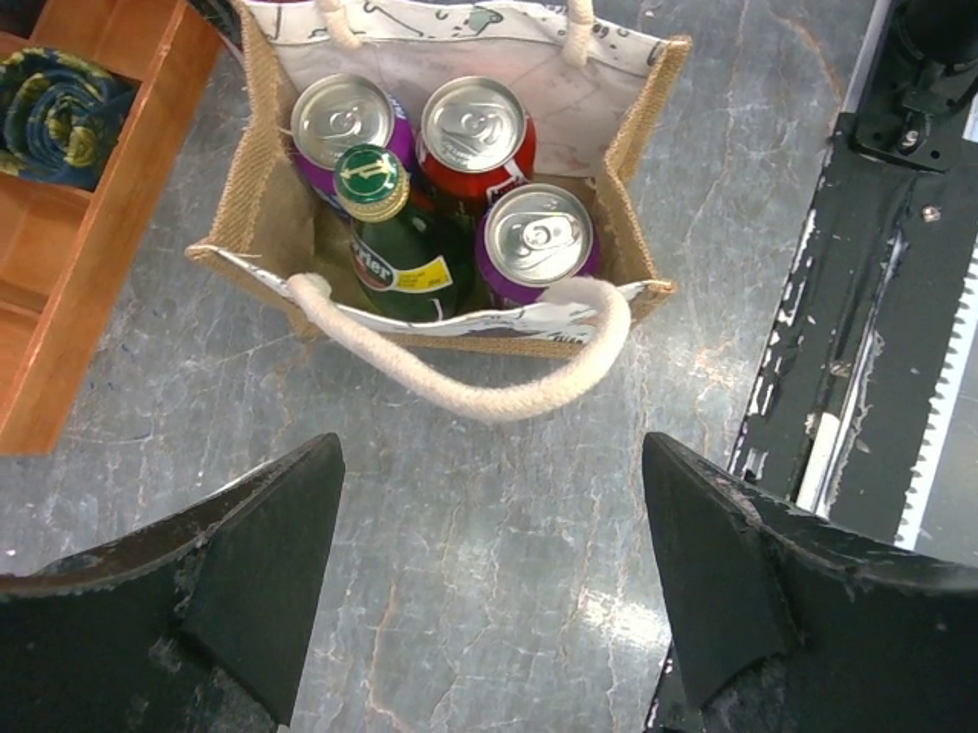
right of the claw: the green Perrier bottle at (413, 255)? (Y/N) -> N.
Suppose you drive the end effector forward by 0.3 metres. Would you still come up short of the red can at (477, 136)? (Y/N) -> N.
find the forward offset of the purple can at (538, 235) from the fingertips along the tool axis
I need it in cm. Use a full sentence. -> The forward offset of the purple can at (538, 235) from the gripper's fingertips along the tool axis is 15.9 centimetres.
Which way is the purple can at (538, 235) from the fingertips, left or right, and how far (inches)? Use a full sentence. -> Lining my fingers up with the purple can at (538, 235) takes a sideways move of 0.9 inches right.
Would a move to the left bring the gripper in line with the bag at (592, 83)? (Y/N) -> N.
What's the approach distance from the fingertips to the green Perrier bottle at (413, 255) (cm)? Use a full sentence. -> The remaining forward travel before the fingers are even with the green Perrier bottle at (413, 255) is 13.9 centimetres.
